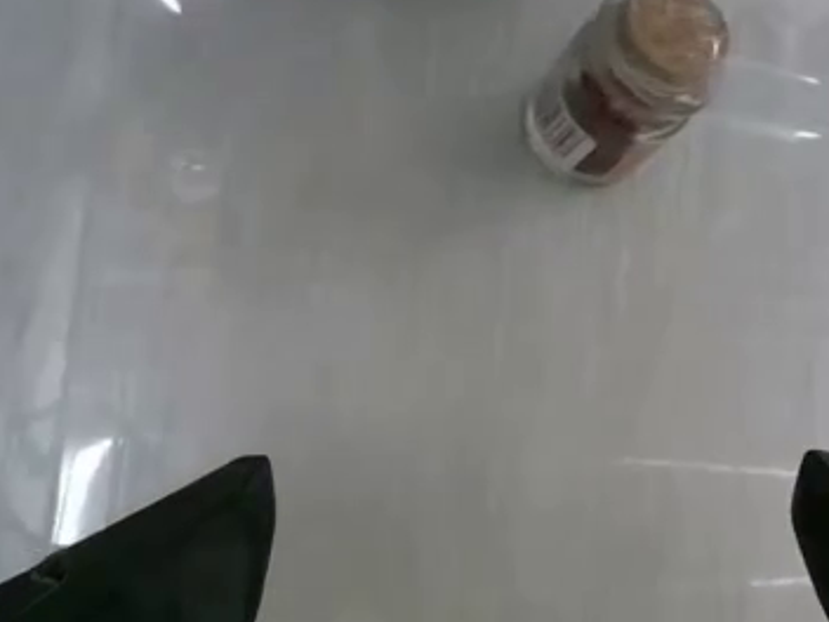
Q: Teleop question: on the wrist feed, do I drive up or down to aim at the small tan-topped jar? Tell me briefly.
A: Up, as the camera sees it.
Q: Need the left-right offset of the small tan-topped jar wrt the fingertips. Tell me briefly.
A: Best guess: 1.1 inches right.
